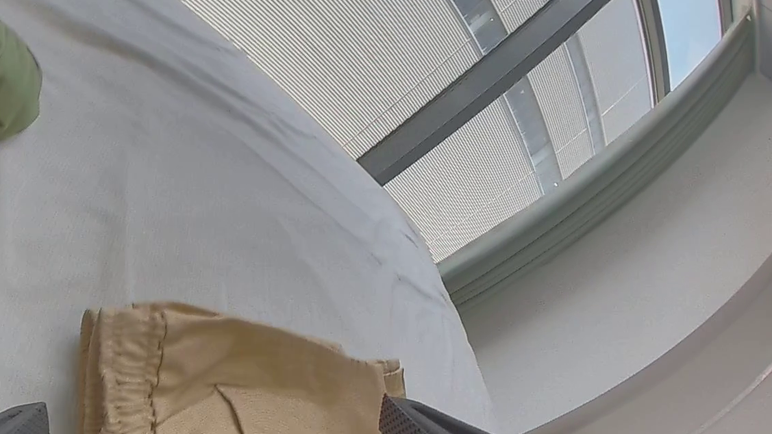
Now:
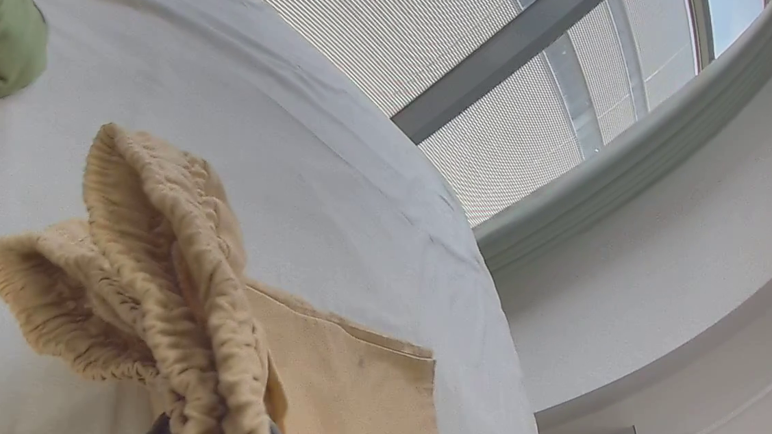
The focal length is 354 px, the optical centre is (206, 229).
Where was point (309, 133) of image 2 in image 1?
[283, 179]
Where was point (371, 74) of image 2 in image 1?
[338, 115]
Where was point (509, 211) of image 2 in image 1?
[471, 245]
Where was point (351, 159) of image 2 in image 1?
[322, 202]
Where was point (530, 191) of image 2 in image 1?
[491, 226]
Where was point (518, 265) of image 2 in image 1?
[481, 299]
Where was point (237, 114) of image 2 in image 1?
[216, 162]
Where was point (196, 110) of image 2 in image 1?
[179, 158]
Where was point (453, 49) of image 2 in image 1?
[416, 93]
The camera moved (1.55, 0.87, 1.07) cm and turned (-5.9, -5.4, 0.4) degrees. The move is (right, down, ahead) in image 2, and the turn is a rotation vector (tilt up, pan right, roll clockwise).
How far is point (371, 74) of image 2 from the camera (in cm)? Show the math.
Match in image 1: (338, 115)
Lens distortion: too large to triangulate
Depth ≈ 121.0 cm
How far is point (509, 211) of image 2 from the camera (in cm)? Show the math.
Match in image 1: (471, 245)
Lens distortion: too large to triangulate
Depth ≈ 137.7 cm
